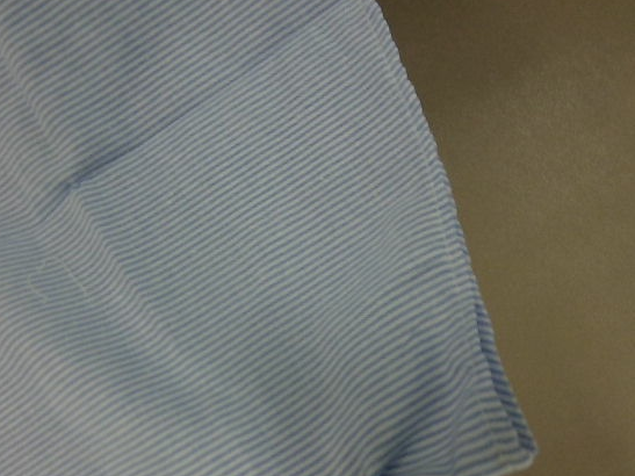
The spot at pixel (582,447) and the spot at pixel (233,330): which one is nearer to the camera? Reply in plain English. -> In this photo, of the spot at pixel (582,447) and the spot at pixel (233,330), the one closer to the camera is the spot at pixel (233,330).
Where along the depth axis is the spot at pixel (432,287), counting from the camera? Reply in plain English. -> From the viewpoint of this photo, the spot at pixel (432,287) is 16.4 cm away.
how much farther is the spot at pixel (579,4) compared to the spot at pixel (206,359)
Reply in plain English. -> The camera's distance to the spot at pixel (579,4) is greater than its distance to the spot at pixel (206,359) by 4.0 cm.
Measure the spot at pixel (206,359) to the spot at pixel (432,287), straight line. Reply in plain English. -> The spot at pixel (206,359) and the spot at pixel (432,287) are 8.0 cm apart.
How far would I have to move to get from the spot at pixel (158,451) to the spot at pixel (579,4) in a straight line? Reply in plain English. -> Between the spot at pixel (158,451) and the spot at pixel (579,4), the distance is 24.2 cm.
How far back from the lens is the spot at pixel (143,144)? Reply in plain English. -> From where the picture was taken, the spot at pixel (143,144) is about 20.5 cm away.
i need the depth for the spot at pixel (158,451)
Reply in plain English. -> Along the camera's viewing axis, the spot at pixel (158,451) is 18.2 cm out.
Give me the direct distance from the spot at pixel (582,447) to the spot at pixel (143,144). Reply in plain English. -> The estimated distance from the spot at pixel (143,144) to the spot at pixel (582,447) is 30.3 cm.
